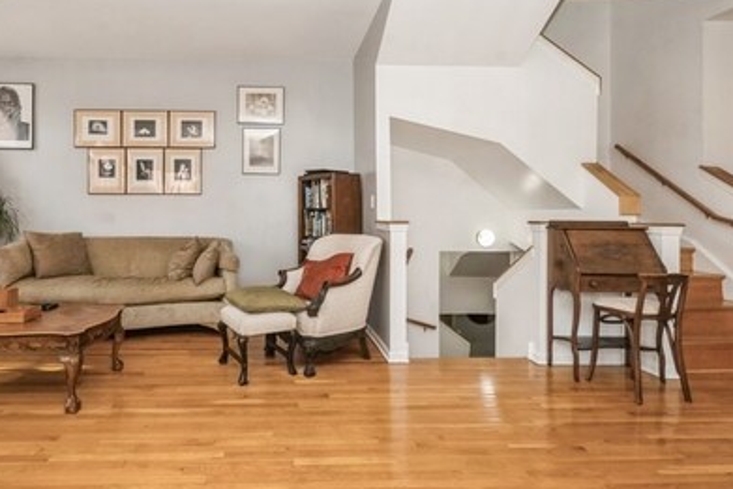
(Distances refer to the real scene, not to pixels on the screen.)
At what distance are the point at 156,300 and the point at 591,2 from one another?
5.49 metres

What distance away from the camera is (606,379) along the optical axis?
162 inches

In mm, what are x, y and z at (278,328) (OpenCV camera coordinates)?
(-628, 574, 3770)

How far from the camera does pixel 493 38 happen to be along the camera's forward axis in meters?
4.47

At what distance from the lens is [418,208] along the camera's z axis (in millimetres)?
6203

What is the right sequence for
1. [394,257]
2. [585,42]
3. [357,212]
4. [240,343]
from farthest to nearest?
[585,42] → [357,212] → [394,257] → [240,343]

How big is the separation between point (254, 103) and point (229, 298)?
8.64 feet

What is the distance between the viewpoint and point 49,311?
341 centimetres

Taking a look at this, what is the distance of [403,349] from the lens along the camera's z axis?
172 inches

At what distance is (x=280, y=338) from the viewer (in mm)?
4248

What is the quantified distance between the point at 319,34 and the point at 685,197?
141 inches

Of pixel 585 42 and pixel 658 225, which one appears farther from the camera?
pixel 585 42

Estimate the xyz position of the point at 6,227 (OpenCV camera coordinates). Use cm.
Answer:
(-381, -17, 531)

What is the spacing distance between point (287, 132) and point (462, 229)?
7.26 ft

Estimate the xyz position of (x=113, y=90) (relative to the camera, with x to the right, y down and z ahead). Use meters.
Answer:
(-2.75, -1.67, 5.51)

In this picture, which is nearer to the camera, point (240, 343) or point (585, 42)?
point (240, 343)

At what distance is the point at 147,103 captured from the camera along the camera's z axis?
18.3ft

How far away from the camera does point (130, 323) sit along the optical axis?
4.67m

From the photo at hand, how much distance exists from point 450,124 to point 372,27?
109cm

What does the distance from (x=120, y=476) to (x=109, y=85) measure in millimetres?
4538

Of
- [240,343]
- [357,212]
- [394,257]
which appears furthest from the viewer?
[357,212]

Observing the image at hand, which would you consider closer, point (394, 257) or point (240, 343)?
point (240, 343)

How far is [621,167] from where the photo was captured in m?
6.11
